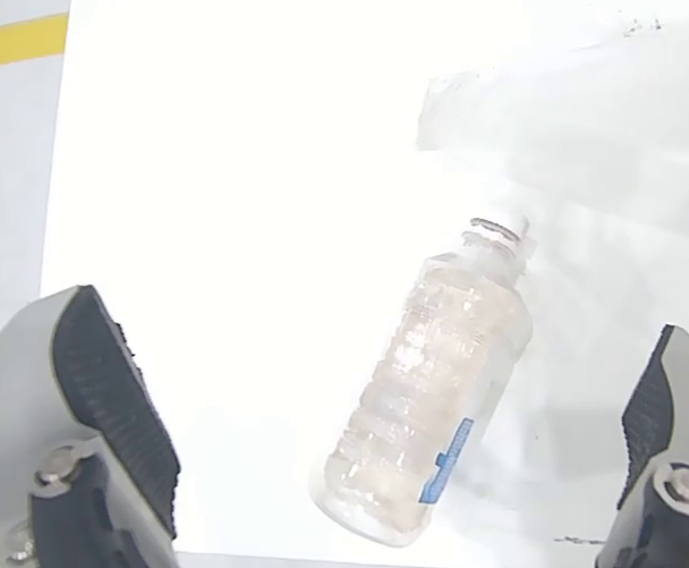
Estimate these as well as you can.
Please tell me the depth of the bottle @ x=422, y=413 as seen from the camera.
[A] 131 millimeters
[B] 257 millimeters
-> B
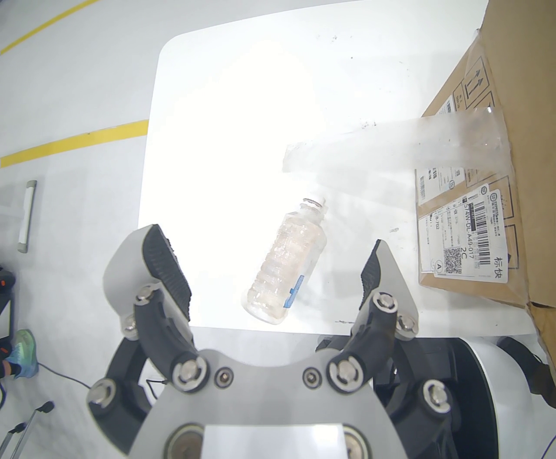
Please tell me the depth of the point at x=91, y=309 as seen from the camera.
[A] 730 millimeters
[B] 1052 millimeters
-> B
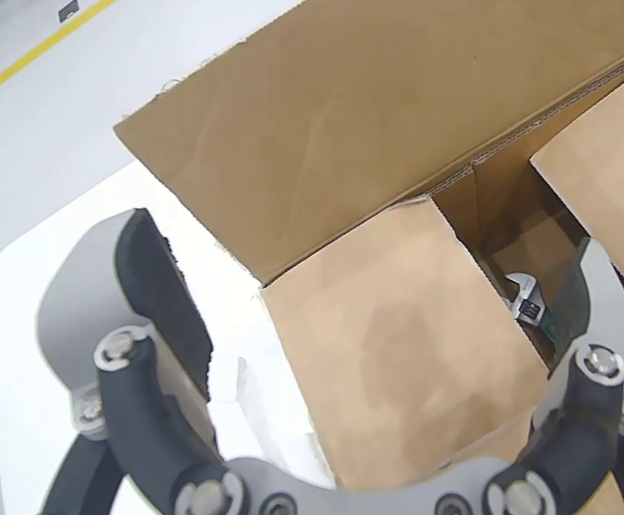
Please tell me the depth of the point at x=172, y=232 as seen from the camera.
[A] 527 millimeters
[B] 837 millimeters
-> A
